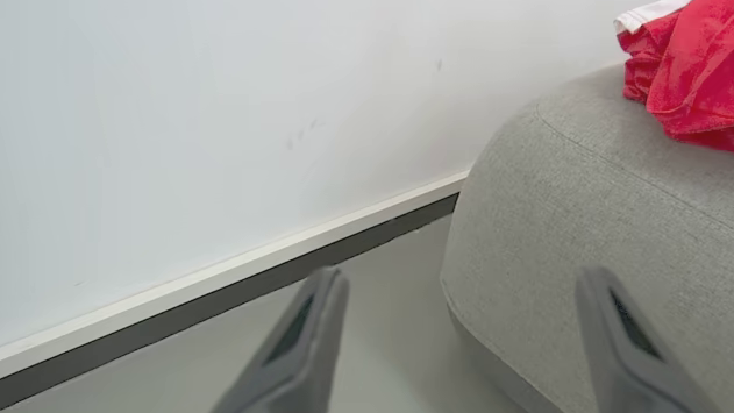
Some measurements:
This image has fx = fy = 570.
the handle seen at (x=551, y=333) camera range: No handle visible
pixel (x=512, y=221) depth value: 46 cm
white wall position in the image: (x=51, y=29)
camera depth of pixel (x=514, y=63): 80 cm
